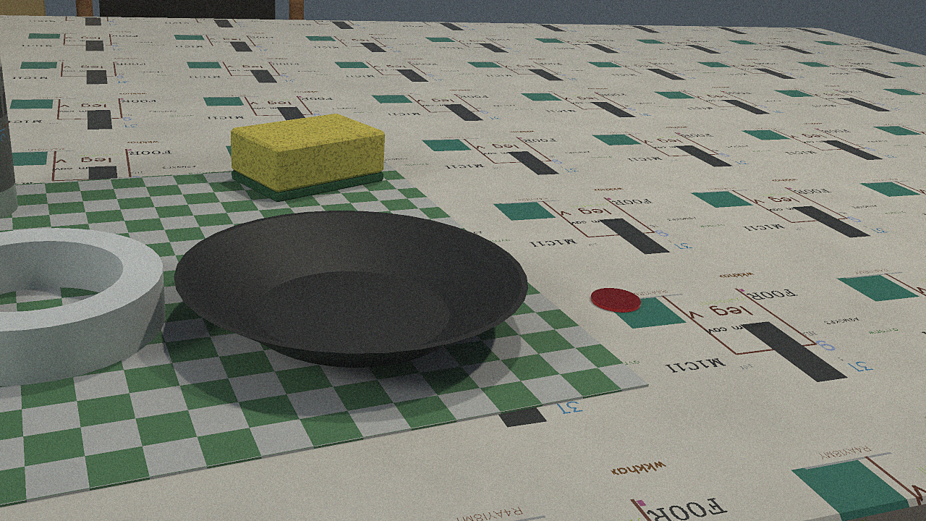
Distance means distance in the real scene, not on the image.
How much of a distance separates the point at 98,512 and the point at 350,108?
55.7cm

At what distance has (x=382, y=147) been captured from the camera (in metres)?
0.629

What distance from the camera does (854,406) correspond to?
40.5 centimetres

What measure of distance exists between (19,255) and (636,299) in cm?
30.2

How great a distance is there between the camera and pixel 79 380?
1.238ft

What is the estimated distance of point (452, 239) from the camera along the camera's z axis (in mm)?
492

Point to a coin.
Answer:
[616,299]

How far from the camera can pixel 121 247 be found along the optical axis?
44.4 centimetres

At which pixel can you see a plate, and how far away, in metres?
[351,285], 0.470 metres

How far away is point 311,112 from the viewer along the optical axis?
0.799 metres

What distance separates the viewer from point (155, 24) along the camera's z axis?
1.130 meters

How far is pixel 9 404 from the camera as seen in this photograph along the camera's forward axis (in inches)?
14.12

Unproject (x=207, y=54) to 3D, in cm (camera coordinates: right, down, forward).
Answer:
(-26.8, -21.6, 99.1)

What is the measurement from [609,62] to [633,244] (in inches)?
23.51

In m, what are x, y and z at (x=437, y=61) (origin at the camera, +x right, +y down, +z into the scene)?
(-0.028, -0.219, 1.043)

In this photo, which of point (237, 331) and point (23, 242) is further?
point (23, 242)

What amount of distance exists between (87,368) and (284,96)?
50.0 centimetres

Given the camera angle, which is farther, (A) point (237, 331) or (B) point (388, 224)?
(B) point (388, 224)

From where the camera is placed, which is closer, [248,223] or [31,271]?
[31,271]
